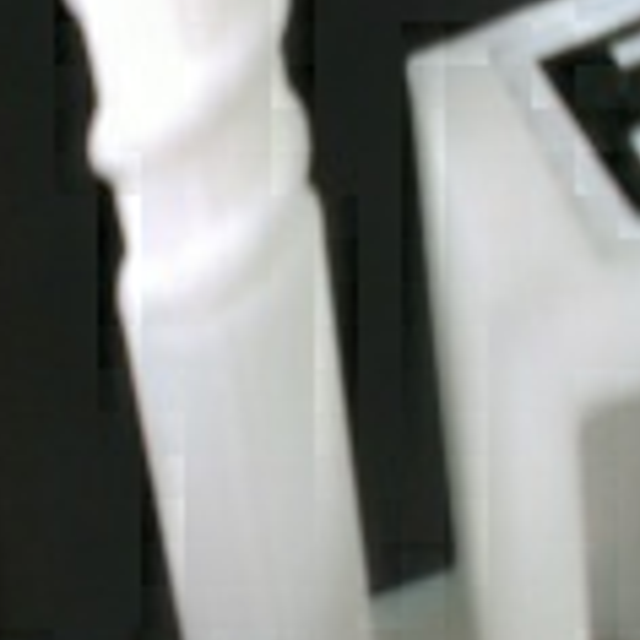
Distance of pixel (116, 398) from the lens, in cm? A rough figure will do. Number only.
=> 19
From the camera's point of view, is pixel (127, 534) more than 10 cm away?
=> Yes
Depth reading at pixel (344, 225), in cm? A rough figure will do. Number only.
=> 20
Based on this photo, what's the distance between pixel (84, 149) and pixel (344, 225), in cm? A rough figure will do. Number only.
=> 7
